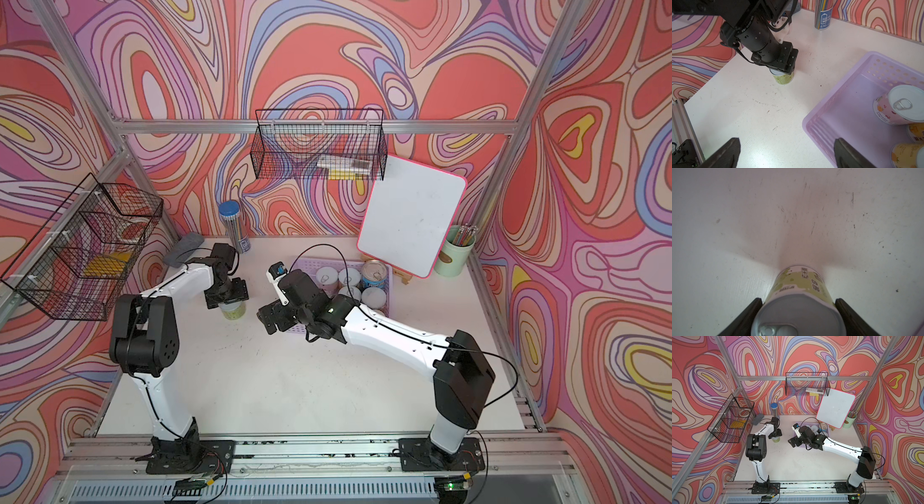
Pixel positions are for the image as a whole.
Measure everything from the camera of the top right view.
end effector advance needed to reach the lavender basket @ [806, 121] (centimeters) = 9.9
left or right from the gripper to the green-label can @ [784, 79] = left
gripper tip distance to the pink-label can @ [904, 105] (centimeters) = 27.2
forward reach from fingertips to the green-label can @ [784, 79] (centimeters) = 24.4
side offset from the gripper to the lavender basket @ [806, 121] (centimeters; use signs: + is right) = +3.8
